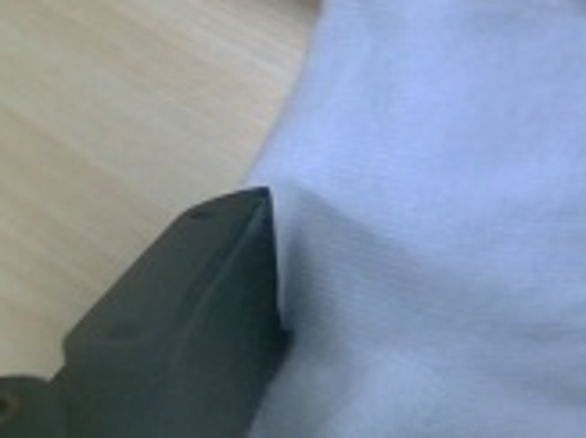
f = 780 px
The spot at (x=584, y=98) has a depth from the camera of 0.08 m.
Of the spot at (x=37, y=84) and the spot at (x=494, y=80), the more remote from the camera is the spot at (x=37, y=84).
In camera coordinates, the spot at (x=447, y=166) has a depth of 0.09 m.
In this image, the depth of the spot at (x=436, y=30) is roughly 0.10 m.
The actual distance between the spot at (x=426, y=102) and the spot at (x=436, y=30) is close to 0.01 m.
Between the spot at (x=37, y=84) and the spot at (x=584, y=98), the distance is 0.13 m.
The camera sees the spot at (x=185, y=271) at a depth of 0.08 m.
The depth at the spot at (x=426, y=102) is 0.09 m.
